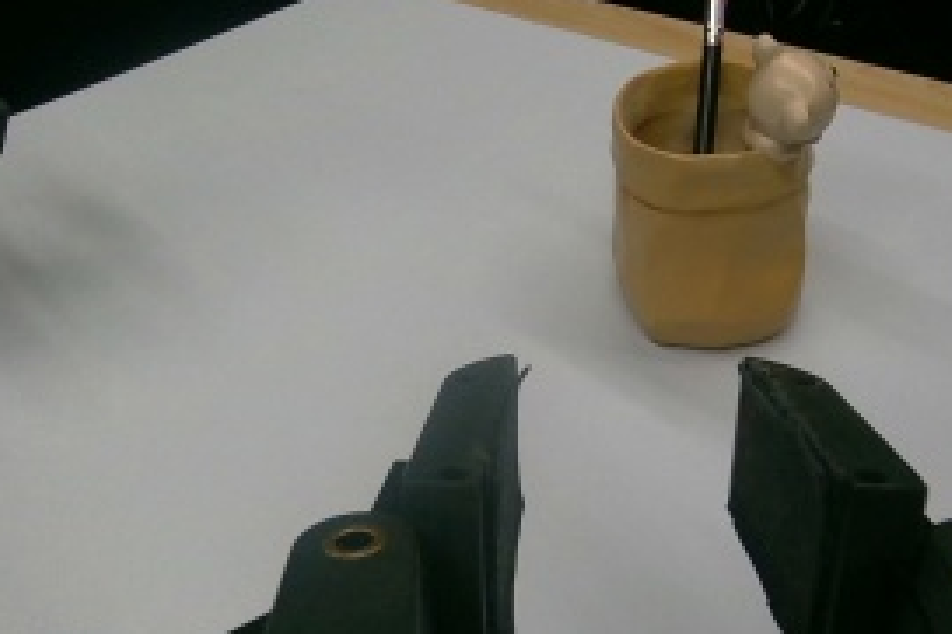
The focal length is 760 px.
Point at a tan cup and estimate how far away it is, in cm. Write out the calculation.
Pixel: (708, 208)
Edges: (617, 204), (806, 204)
Size in pixels = 806 − 617 = 189 px
True size ≈ 6.4 cm
Distance = focal length × true size / size in pixels = 760 × 6.4 / 189 = 25.7 cm
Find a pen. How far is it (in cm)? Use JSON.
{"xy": [708, 68], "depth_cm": 27.5}
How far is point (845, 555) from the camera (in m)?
0.074
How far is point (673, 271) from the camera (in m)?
0.264
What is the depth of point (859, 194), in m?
0.351
